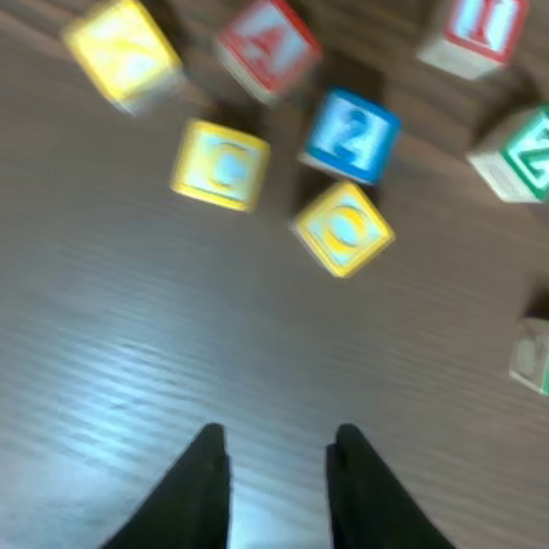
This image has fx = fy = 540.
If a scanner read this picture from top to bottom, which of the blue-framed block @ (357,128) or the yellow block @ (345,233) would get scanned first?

the blue-framed block

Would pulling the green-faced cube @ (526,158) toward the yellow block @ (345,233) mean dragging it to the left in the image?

yes

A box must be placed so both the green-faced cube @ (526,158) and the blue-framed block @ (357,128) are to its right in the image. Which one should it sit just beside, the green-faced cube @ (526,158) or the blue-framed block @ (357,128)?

the blue-framed block

